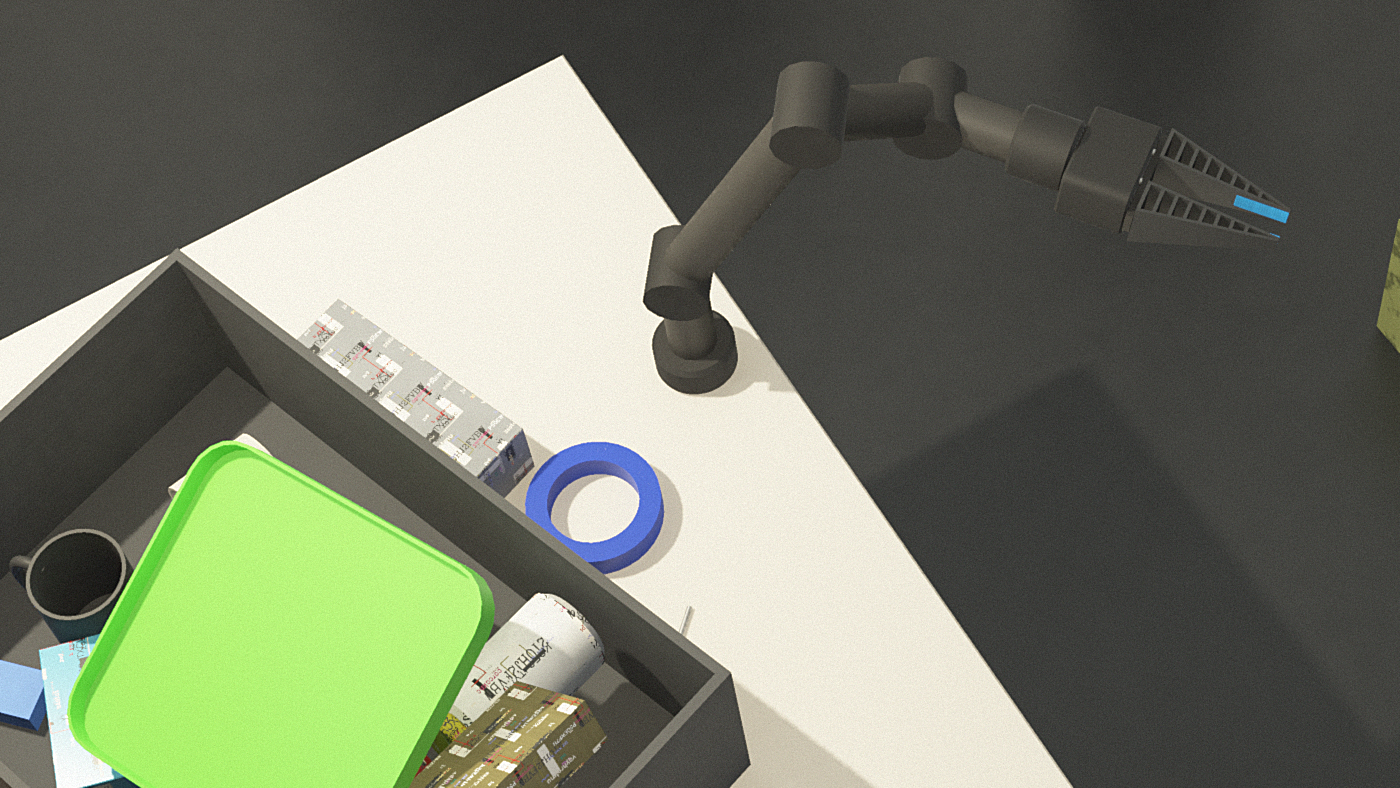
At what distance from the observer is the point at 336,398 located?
221.5cm

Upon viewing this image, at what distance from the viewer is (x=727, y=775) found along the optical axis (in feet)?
7.01

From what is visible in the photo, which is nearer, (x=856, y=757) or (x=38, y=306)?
(x=856, y=757)

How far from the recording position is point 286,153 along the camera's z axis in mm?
3615

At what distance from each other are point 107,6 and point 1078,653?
1.60 m

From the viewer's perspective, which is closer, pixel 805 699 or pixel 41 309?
pixel 805 699

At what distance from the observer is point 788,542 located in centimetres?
226.1

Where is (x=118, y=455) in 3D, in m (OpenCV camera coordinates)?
(-0.489, 0.052, 2.345)

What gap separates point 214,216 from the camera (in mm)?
3575

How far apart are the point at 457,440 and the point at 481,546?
94 mm

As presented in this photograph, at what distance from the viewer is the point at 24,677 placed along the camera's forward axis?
7.342 ft

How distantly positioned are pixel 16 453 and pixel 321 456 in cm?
25.4

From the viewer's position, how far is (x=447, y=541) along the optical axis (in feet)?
7.51

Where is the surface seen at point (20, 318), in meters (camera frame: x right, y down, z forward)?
(-0.859, -0.095, 3.524)

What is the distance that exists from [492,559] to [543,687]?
19.1 cm

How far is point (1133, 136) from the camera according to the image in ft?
6.89

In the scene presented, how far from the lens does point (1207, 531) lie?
320.7 cm

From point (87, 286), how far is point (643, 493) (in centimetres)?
148.1

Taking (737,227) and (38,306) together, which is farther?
(38,306)

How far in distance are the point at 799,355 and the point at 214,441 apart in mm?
1154

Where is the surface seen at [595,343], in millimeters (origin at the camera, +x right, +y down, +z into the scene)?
(-89, -43, 2376)
